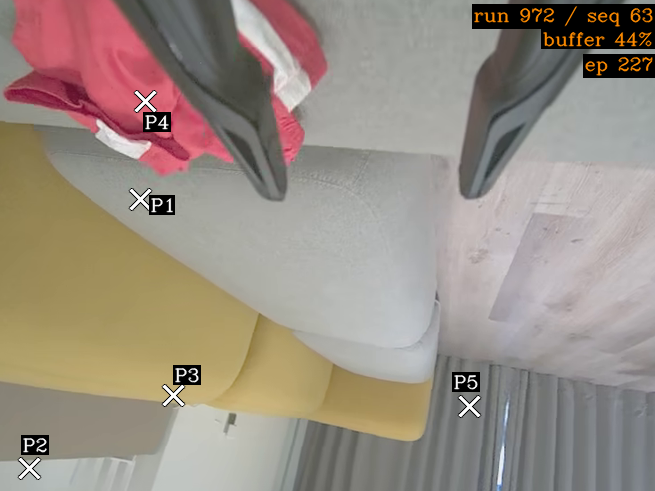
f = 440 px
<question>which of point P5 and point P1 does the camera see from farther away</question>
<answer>point P5</answer>
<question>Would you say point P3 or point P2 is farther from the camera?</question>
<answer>point P2</answer>
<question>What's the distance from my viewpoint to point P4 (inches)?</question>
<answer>roughly 12.0 inches</answer>
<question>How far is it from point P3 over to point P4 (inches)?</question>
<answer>roughly 48.2 inches</answer>
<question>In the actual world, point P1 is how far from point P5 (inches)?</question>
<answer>roughly 125.6 inches</answer>
